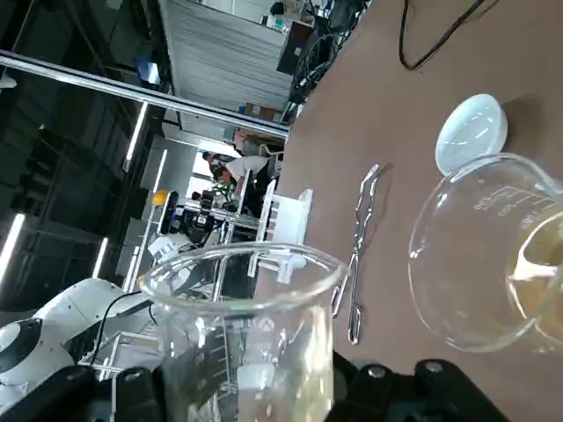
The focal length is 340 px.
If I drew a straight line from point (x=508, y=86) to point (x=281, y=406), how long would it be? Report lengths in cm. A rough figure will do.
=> 29
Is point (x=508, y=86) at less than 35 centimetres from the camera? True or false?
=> True.
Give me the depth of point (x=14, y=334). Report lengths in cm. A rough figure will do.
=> 56
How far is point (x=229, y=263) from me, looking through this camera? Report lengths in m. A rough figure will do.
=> 0.13
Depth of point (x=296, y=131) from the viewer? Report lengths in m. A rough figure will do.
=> 1.20
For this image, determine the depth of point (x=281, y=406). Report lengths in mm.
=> 95
